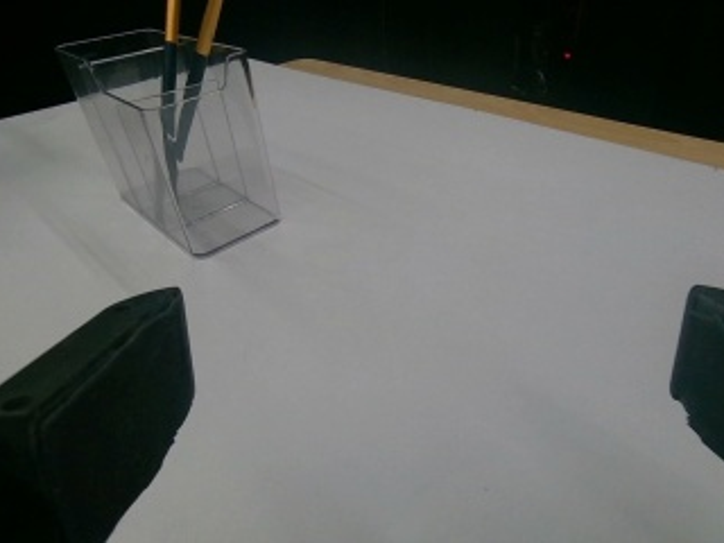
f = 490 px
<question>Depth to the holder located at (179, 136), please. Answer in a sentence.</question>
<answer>Relative to the camera, the holder located at (179, 136) sits at a depth of 251 millimetres.</answer>
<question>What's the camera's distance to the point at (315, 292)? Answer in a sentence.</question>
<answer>In this image, the depth of the point at (315, 292) is roughly 253 millimetres.</answer>
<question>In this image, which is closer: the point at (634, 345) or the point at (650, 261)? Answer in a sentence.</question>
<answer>Of the point at (634, 345) and the point at (650, 261), the lower depth value goes to the point at (634, 345).</answer>
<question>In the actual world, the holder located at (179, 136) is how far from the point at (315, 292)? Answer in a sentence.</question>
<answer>The point at (315, 292) lies at a distance from the holder located at (179, 136) of about 104 millimetres.</answer>
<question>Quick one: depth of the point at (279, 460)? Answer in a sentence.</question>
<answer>The camera sees the point at (279, 460) at a depth of 177 millimetres.</answer>
